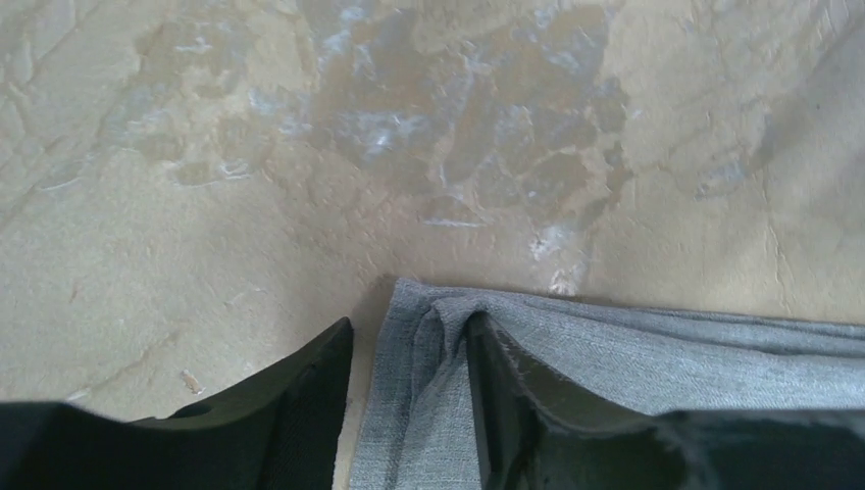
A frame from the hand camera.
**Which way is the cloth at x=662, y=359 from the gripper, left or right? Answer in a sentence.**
Relative to the end effector, the cloth at x=662, y=359 falls on the right.

